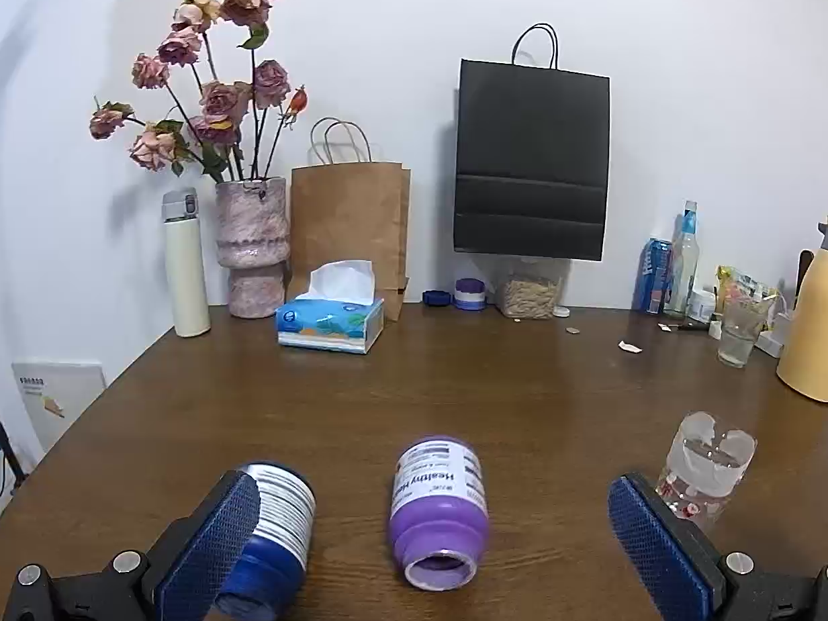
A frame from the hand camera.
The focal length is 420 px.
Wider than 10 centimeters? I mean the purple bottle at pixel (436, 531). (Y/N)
N

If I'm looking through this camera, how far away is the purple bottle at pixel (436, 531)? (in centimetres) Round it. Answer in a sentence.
The camera sees the purple bottle at pixel (436, 531) at a depth of 22 centimeters.

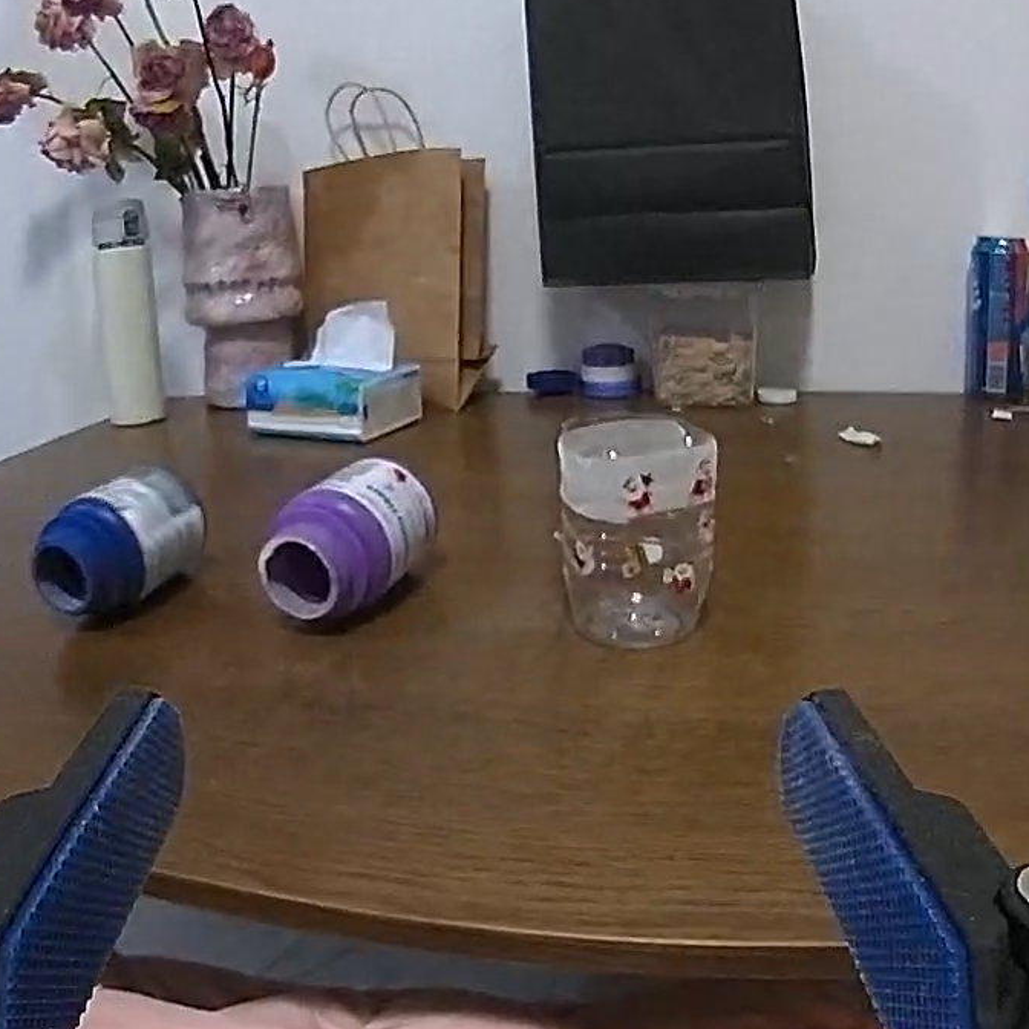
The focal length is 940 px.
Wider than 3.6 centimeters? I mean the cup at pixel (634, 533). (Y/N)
Y

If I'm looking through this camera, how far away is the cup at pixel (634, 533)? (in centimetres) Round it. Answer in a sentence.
The camera sees the cup at pixel (634, 533) at a depth of 39 centimeters.

